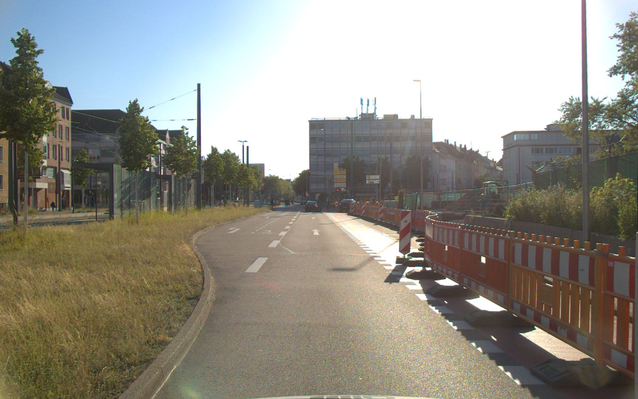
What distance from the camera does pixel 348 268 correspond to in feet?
41.0

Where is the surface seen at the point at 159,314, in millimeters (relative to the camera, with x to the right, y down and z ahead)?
(-1935, 1319, 6305)

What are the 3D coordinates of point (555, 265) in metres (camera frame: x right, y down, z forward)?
(2.44, 0.69, 5.65)

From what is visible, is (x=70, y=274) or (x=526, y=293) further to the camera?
(x=70, y=274)

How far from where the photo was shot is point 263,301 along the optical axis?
814 cm

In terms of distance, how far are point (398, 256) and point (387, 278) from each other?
462 centimetres

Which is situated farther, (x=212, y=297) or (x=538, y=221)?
(x=538, y=221)

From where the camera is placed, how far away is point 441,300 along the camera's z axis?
835 cm

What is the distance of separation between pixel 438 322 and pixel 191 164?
29350 mm

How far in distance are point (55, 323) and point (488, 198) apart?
4574 cm

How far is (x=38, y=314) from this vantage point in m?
5.46

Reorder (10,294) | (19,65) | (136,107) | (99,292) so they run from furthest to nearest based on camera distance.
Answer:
1. (136,107)
2. (19,65)
3. (99,292)
4. (10,294)

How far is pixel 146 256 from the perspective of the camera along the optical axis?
41.2 ft

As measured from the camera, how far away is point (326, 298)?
8.52m

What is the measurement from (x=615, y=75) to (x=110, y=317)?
183ft

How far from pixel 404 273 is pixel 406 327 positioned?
5208 mm

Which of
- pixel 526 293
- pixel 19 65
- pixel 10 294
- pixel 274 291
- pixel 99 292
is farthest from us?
pixel 19 65

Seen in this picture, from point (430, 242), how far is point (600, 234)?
4278mm

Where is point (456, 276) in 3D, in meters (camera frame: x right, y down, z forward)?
(2.31, 1.34, 9.36)

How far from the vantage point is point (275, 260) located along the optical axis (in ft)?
45.7

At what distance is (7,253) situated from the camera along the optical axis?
42.2 ft

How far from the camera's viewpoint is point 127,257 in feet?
41.4

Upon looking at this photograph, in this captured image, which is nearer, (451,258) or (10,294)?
(10,294)
